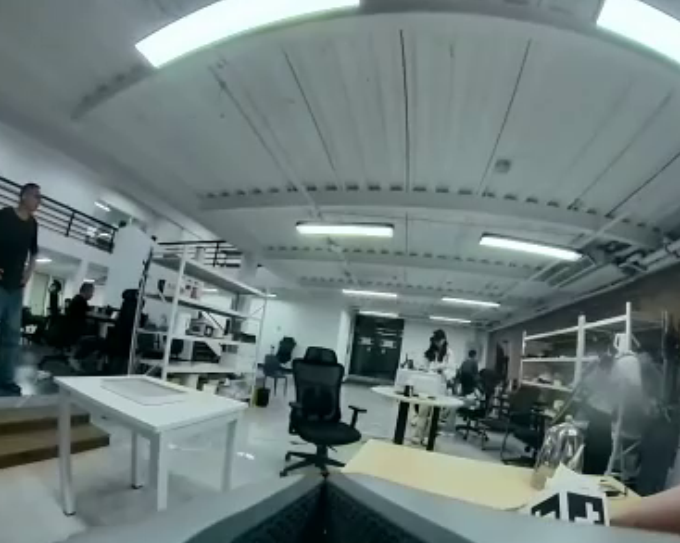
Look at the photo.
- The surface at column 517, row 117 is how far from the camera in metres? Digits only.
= 1.79
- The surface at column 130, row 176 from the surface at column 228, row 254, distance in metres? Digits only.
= 4.08
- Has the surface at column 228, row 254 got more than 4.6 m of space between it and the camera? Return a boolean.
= true
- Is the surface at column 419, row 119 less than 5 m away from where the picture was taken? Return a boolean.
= true
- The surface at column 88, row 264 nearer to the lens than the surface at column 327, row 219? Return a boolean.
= false
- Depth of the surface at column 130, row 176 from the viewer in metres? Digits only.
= 2.59
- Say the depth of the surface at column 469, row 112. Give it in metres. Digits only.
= 1.87
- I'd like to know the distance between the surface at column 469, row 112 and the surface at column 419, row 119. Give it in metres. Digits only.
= 0.37
